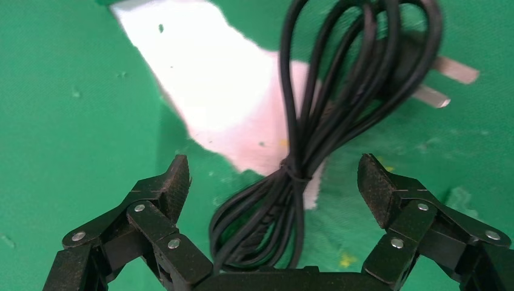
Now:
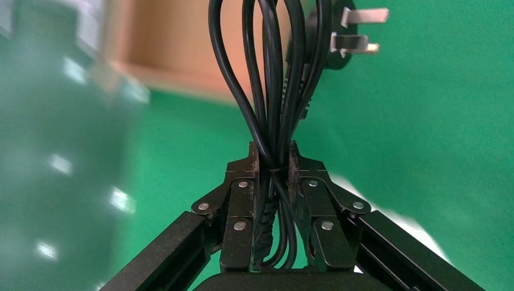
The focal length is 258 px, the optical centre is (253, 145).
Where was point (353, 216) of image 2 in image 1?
on the gripper
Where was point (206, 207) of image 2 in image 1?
on the gripper
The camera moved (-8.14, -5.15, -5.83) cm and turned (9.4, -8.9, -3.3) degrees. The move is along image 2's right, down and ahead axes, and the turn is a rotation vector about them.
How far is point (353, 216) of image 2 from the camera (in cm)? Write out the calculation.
Same point in image 1: it moves with the camera, so can't triangulate
Depth by eye: about 10.4 cm
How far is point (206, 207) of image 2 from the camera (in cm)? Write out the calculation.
Same point in image 1: it moves with the camera, so can't triangulate
Depth by eye: about 10.5 cm
